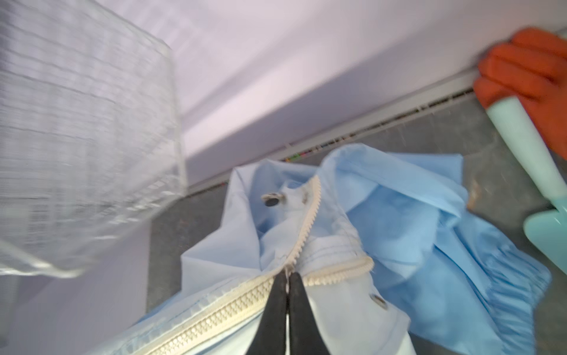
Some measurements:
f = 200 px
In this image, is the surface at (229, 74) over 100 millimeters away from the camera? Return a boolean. true
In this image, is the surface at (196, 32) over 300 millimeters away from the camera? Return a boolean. false
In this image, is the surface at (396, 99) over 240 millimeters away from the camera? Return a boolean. true
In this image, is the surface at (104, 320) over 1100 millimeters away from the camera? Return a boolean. false
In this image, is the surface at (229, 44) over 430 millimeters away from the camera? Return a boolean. false
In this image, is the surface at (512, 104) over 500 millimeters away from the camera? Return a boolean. false
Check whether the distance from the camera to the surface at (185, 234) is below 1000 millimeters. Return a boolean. true
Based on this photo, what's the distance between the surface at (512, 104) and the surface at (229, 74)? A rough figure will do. 330 millimeters
